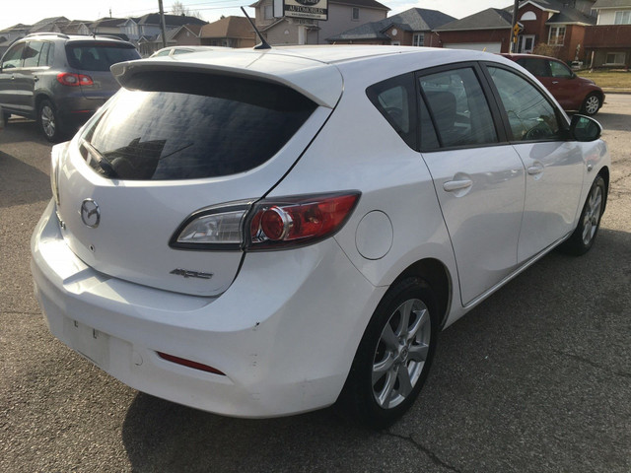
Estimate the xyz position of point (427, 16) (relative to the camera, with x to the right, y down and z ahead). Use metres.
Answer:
(11.24, -22.13, 55.22)

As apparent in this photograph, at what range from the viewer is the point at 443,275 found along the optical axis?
274 centimetres

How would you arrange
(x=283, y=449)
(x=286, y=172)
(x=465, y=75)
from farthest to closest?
(x=465, y=75) → (x=283, y=449) → (x=286, y=172)

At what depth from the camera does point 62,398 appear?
276 cm

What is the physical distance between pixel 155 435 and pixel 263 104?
5.12 feet

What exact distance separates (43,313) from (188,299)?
37.0 inches

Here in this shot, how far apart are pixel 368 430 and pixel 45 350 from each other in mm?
1946

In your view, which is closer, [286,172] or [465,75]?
[286,172]

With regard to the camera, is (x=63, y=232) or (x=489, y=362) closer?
(x=63, y=232)

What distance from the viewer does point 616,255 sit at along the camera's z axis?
15.6 ft

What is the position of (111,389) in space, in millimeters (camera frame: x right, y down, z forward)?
(-1052, 792, 2840)

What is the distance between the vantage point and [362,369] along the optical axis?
225 centimetres

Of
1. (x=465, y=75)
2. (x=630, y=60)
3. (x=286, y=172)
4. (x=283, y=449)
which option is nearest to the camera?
(x=286, y=172)

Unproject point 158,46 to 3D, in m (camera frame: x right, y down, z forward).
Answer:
(-20.52, -24.77, 71.75)

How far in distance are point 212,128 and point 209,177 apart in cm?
25

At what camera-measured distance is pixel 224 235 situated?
6.47ft

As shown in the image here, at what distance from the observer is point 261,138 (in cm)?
210

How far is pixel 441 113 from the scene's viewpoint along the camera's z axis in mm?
2789

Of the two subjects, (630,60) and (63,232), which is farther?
(630,60)

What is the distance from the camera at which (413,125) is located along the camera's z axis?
257cm

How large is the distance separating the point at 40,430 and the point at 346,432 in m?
1.41

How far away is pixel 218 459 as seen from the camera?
237cm

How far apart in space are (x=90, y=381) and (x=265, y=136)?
1.72 metres
